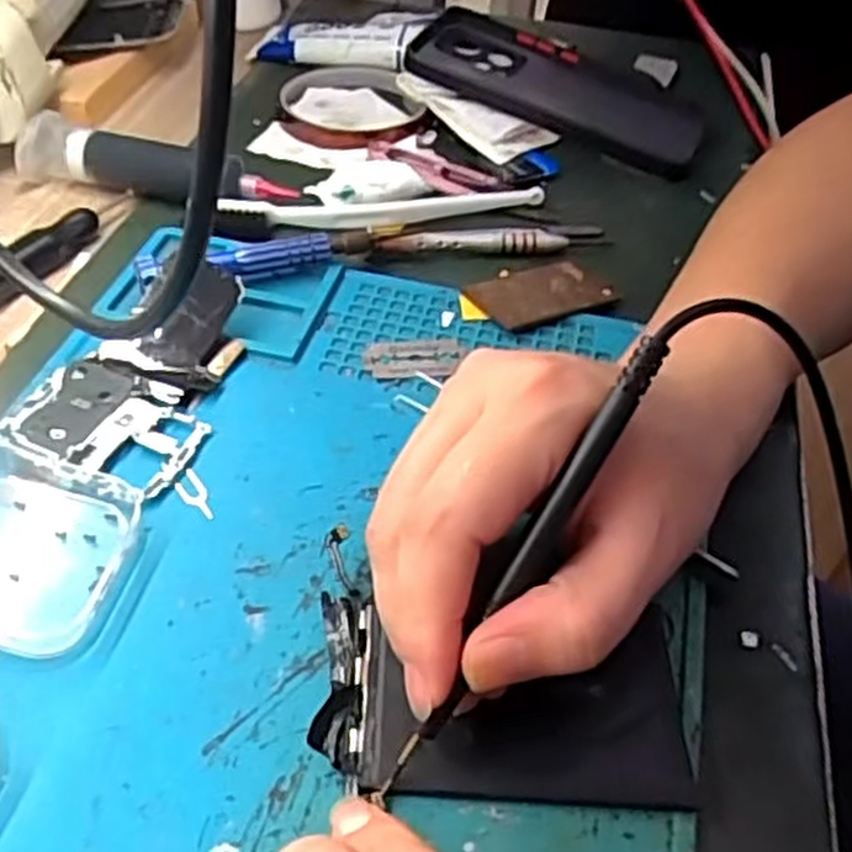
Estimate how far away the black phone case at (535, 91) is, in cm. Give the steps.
Endpoints: (418, 34), (700, 150)
Real size ≈ 17.1 cm
Size in pixels = sqrt((700 - 418)^2 + (150 - 34)^2) = 305 px
Focal length ≈ 910 px
Depth = focal length * real size / size in pixels = 910 * 17.1 / 305 = 51.0 cm
